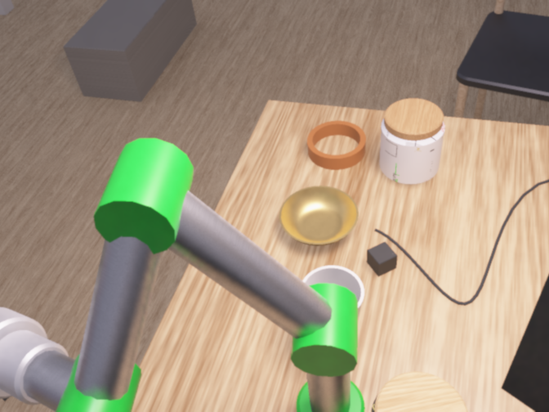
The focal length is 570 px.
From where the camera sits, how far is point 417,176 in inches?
33.22

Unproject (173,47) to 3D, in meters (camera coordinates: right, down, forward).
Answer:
(-0.498, -0.780, 2.792)

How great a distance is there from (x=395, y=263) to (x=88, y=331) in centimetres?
44.8

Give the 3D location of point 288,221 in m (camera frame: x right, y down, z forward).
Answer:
(0.020, 0.023, 0.818)

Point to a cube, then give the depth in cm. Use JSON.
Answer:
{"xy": [381, 258], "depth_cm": 73.9}

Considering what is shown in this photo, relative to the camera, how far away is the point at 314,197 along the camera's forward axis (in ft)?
2.766

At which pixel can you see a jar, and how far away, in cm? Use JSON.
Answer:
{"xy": [411, 141], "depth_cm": 80.3}

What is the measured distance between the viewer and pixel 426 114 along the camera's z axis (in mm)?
816

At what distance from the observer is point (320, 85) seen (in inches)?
99.22

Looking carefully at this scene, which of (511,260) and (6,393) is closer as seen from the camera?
(6,393)

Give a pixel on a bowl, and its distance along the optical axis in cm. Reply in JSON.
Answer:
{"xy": [319, 215], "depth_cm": 83.4}

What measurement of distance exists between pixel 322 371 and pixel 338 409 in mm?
104

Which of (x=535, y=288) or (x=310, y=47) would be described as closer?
(x=535, y=288)

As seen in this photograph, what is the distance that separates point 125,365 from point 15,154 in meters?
2.249

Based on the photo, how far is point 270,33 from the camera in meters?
2.864

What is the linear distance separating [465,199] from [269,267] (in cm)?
48.8

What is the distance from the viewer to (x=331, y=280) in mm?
676

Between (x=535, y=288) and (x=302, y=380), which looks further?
(x=535, y=288)

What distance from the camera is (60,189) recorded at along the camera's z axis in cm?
222.6

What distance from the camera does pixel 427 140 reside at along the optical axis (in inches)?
31.58
